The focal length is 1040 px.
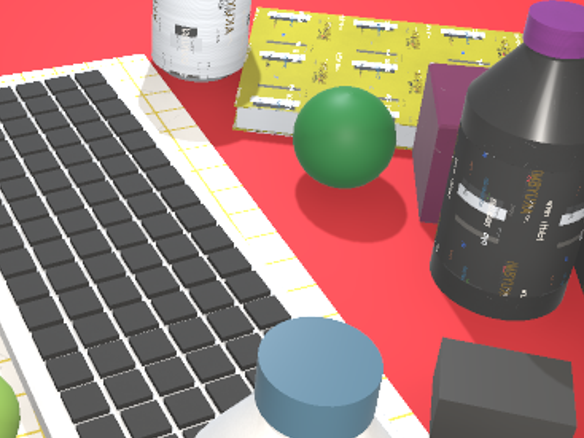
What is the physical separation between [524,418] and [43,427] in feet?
0.634

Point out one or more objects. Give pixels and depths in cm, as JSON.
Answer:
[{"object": "keyboard", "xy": [107, 279], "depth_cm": 48.5}, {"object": "ball", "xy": [344, 137], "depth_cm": 55.5}]

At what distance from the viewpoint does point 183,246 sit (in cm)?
50.8

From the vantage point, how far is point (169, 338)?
461mm

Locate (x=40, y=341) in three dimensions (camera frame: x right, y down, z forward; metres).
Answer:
(-0.109, 0.053, 0.446)

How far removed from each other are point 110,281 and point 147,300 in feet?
0.065

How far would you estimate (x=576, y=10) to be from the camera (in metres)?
0.463

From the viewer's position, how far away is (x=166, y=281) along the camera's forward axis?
486 mm

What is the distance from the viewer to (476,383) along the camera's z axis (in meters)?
0.445

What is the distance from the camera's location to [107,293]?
0.475m

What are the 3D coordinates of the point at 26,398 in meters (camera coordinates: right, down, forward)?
(-0.114, 0.077, 0.442)

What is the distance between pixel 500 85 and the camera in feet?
1.538

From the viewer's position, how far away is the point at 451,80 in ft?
1.888

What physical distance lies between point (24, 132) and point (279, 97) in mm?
157
